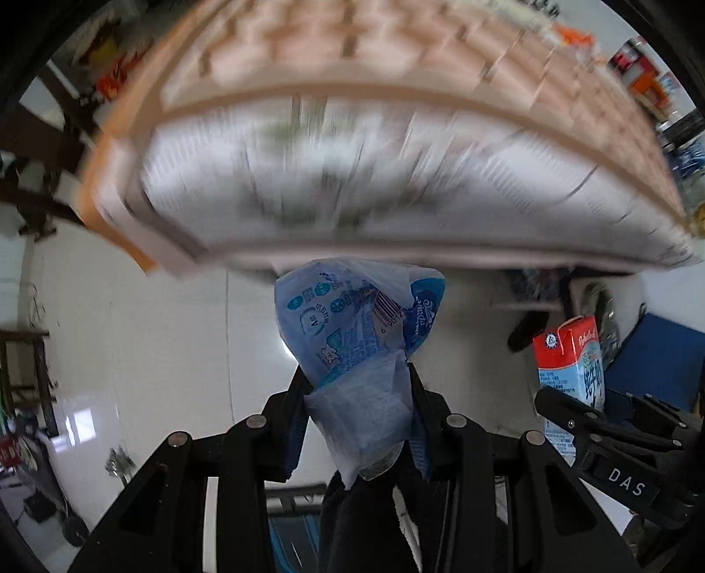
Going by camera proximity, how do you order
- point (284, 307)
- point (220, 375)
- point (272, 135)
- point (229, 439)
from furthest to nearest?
point (220, 375), point (272, 135), point (284, 307), point (229, 439)

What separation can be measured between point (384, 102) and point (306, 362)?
0.155m

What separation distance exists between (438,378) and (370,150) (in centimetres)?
86.0

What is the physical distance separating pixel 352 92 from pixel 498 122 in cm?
10.2

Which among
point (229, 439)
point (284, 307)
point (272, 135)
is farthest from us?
point (272, 135)

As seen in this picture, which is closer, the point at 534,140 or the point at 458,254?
the point at 534,140

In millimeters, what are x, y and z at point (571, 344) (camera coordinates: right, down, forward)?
(121, 25, 114)

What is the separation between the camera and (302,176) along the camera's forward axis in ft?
0.451

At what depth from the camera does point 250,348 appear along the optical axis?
2.734ft

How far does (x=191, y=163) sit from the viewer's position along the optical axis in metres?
0.124

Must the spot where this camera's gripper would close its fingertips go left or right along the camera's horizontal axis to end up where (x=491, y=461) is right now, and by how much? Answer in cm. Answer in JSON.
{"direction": "right", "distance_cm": 3.6}

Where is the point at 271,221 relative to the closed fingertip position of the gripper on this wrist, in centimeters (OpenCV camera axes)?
(-5.9, -9.1, 5.1)

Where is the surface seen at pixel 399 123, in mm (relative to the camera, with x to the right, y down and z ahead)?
(26, -103, 133)

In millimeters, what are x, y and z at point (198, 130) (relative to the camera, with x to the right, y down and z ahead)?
(-99, -107, 125)

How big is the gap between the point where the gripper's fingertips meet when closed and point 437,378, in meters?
0.822

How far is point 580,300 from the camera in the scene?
45.9cm

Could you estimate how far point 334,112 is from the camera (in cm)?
13.1

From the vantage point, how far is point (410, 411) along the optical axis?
8.9 centimetres

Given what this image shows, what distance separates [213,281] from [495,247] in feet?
2.877

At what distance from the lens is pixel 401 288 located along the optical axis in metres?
0.107

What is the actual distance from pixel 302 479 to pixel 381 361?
37.44 inches

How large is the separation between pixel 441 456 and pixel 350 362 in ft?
0.152

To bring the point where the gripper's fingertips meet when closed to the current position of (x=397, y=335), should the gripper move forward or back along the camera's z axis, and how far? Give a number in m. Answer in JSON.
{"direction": "back", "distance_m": 0.027}

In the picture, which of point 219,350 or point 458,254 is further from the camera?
point 219,350

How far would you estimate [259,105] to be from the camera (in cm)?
12.9

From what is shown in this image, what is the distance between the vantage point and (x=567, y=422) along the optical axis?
0.099m

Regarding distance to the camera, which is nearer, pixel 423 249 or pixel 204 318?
pixel 423 249
